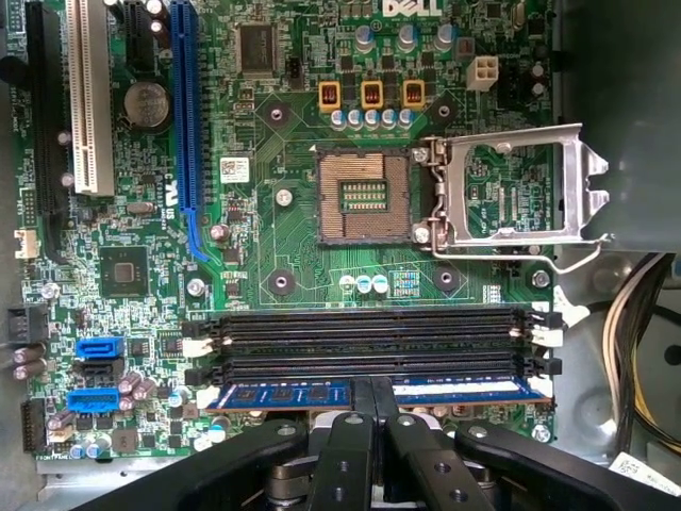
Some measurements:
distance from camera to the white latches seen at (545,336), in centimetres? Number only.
17.7
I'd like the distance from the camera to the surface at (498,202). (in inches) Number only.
7.5
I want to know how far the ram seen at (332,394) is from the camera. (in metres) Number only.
0.177
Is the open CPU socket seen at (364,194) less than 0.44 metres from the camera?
yes
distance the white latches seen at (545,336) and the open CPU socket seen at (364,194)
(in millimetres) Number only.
99
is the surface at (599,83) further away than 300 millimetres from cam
no
